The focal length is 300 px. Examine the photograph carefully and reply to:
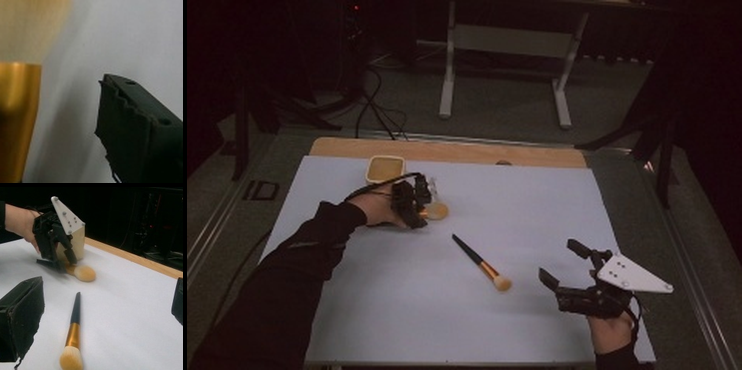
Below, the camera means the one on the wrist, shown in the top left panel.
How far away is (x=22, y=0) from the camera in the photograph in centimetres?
8.7

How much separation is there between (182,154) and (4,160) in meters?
0.051

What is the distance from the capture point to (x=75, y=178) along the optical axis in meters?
0.128

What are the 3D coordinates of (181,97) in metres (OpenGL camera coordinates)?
(0.034, -0.002, -0.131)

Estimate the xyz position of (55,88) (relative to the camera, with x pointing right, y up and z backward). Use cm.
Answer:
(-1.5, 0.1, -12.6)

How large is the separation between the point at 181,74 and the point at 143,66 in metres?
0.014

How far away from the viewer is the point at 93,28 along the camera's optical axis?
12.7 centimetres

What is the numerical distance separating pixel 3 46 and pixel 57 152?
0.187 ft

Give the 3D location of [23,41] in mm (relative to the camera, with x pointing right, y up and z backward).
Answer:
(-21, 15, -90)

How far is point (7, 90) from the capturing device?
0.090 metres

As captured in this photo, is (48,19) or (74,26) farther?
(74,26)

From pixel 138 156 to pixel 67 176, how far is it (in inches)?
2.26

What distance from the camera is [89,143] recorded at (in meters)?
0.128

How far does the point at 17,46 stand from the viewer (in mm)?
89

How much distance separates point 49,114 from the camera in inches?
4.98

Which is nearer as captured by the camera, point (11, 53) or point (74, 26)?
point (11, 53)

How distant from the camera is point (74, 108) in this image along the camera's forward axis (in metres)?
0.127

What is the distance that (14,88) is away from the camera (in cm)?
9.1

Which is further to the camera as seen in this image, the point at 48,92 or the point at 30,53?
the point at 48,92
